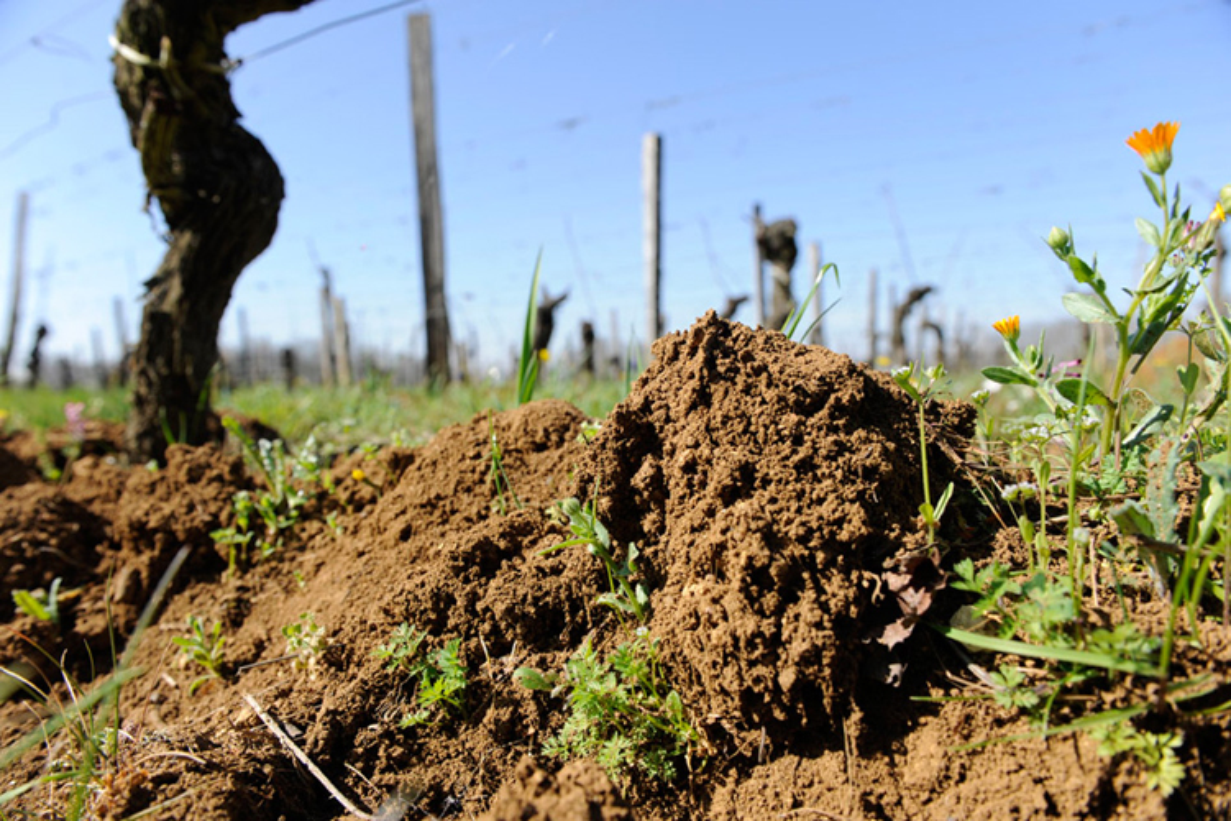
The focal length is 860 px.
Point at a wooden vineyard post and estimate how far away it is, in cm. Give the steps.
Location: (429, 199)
Opposite edges: (419, 15), (439, 380)
Apparent size = √((439 - 419)² + (380 - 15)²) = 366 px
True size ≈ 145.0 cm
Depth = focal length × true size / apparent size = 860 × 145.0 / 366 = 340.7 cm
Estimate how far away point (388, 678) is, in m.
0.847
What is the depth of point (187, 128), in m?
1.603
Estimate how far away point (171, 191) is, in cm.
158.7
